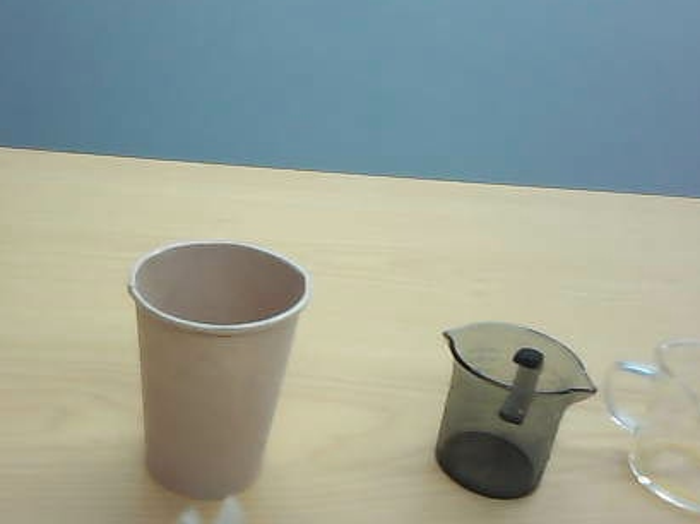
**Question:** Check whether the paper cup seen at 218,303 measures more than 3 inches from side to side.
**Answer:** No.

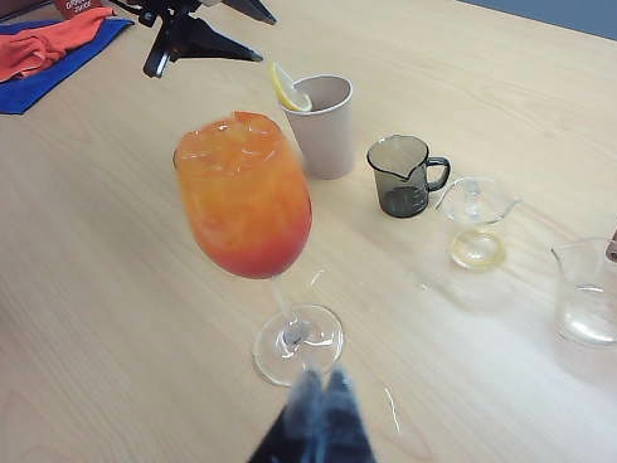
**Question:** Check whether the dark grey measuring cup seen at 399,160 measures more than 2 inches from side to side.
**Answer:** Yes.

